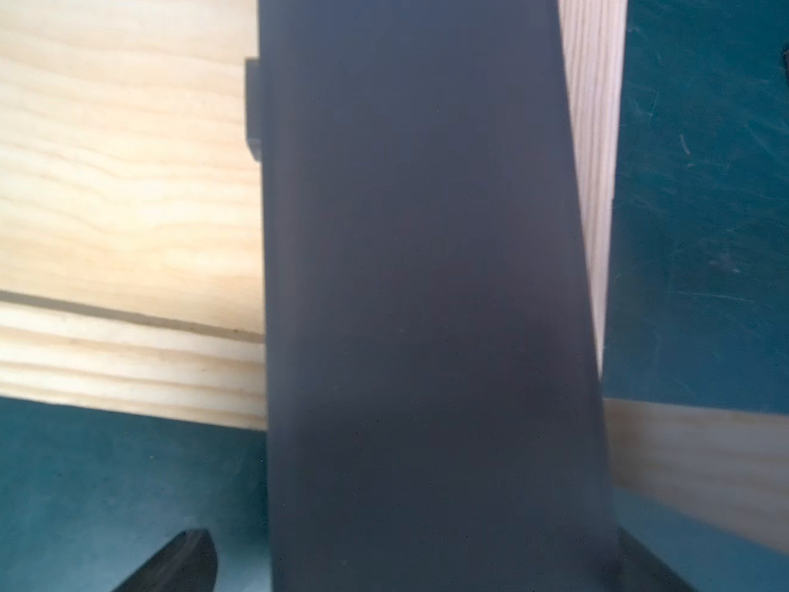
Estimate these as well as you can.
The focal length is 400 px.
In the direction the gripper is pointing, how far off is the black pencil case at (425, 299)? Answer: About 0.021 meters along the axis.
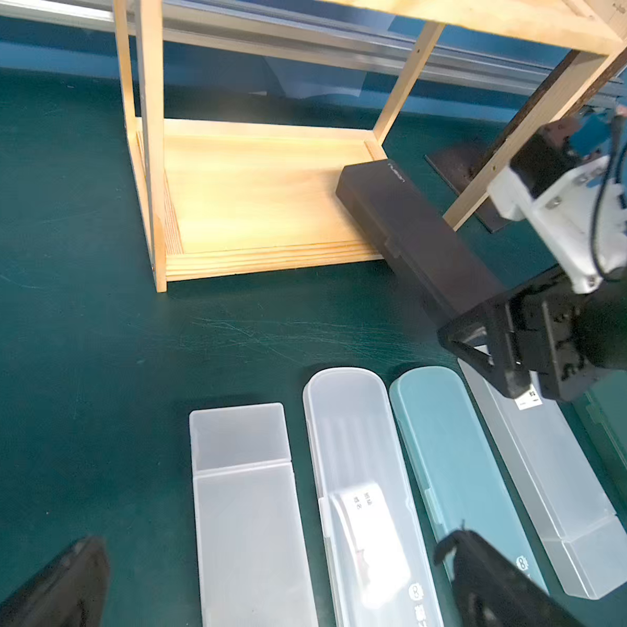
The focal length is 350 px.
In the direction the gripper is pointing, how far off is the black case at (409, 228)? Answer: About 0.269 meters along the axis.
